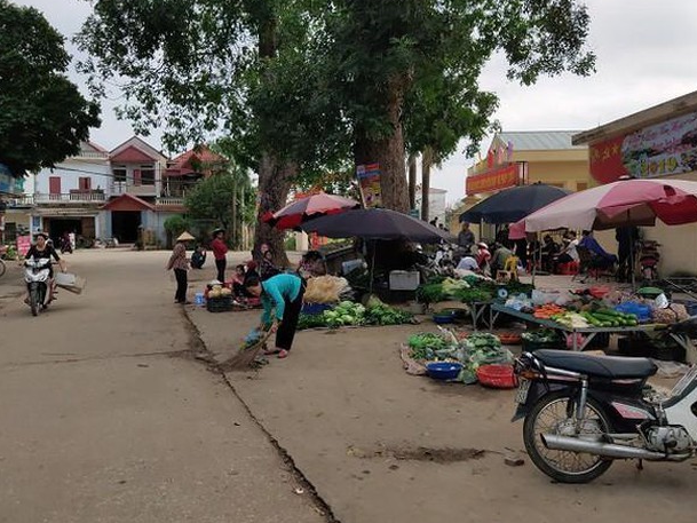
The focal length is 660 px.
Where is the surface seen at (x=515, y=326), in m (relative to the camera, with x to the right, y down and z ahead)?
(2.71, 1.06, 10.74)

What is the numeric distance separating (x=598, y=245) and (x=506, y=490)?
14131mm

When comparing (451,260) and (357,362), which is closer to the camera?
(357,362)

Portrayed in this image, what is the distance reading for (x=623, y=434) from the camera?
441 centimetres

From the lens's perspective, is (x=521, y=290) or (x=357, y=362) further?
(x=521, y=290)

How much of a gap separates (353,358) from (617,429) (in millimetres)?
4523

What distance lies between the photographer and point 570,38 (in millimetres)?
9709

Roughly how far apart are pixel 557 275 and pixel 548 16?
11.7m

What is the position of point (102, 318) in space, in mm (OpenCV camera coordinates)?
(-4747, 1103, 12684)

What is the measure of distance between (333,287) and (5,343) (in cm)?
554

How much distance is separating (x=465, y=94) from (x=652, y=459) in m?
16.4

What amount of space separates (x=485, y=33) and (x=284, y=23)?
5.21 meters

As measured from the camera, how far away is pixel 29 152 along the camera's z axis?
79.7 ft

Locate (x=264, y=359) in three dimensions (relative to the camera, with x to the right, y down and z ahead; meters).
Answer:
(-1.07, 1.26, 8.47)

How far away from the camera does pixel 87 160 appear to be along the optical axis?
2327 inches

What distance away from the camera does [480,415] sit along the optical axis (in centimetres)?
606

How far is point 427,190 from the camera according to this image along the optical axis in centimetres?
3287

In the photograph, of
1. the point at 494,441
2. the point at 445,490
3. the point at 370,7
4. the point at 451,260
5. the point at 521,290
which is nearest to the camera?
the point at 445,490

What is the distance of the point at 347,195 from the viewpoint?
1084 inches

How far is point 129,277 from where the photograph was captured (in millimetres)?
22333

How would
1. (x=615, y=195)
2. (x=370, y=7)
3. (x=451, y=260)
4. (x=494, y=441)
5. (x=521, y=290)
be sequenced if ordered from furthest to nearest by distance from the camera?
1. (x=451, y=260)
2. (x=370, y=7)
3. (x=521, y=290)
4. (x=615, y=195)
5. (x=494, y=441)

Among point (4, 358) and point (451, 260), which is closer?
point (4, 358)

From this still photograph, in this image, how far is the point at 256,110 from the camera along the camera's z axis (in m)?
14.4
